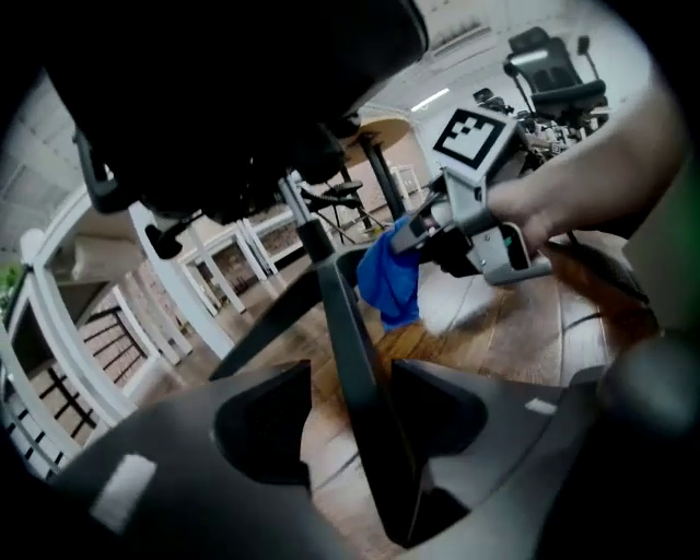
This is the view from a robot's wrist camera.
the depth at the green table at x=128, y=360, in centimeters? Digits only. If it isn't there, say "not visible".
not visible
Give me the depth of pixel x=478, y=314. Use centimeters. Digits only.
23.0
Which one is deeper in the image, pixel x=330, y=399 or pixel x=452, y=211?
pixel x=330, y=399
Give me the depth of the stiff chair leg at x=339, y=318. Use centimeters. Digits only. If it isn't there, say "not visible".
16.2
